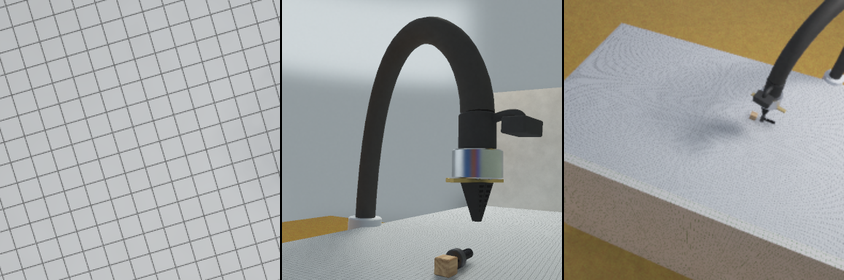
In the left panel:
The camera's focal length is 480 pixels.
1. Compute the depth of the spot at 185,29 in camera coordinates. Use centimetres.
20.4cm
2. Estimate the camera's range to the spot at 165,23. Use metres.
0.206m
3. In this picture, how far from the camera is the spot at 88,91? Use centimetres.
21.2cm
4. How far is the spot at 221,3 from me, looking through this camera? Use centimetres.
20.0cm
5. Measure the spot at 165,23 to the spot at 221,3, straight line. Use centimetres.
2.5cm
